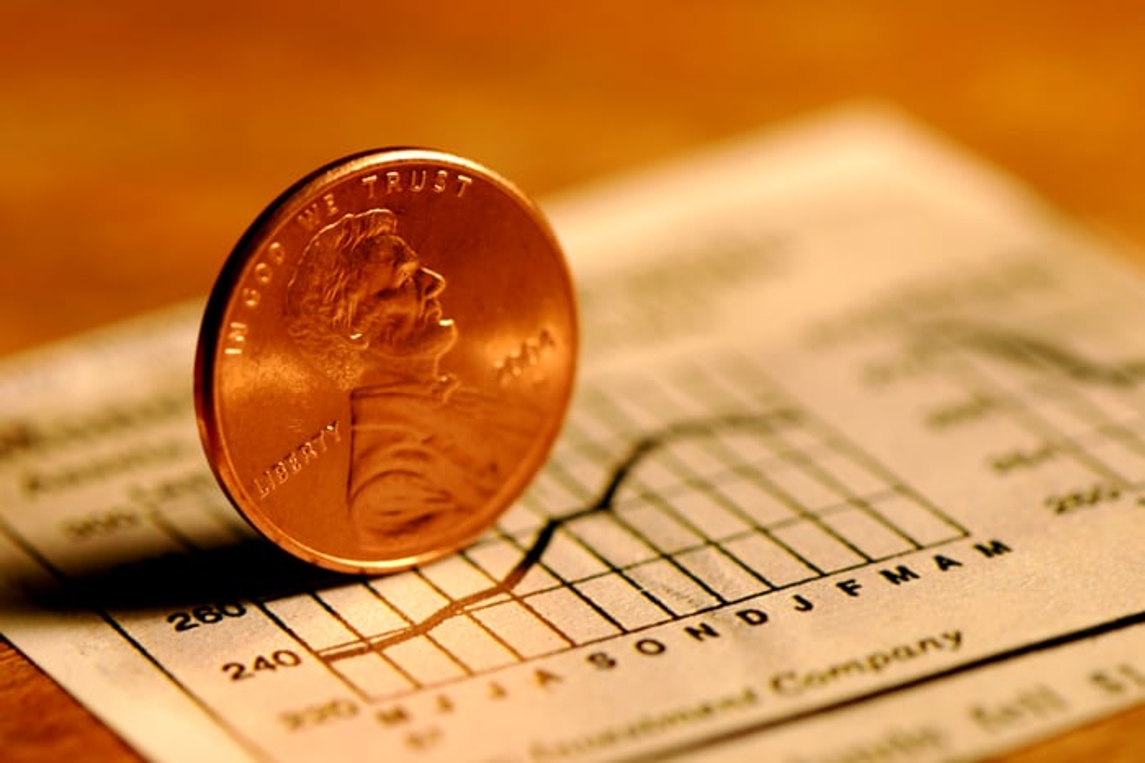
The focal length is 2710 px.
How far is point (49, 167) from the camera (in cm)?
17.4
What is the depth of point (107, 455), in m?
0.142
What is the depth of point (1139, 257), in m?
0.164
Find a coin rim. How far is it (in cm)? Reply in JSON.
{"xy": [228, 295], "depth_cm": 11.8}
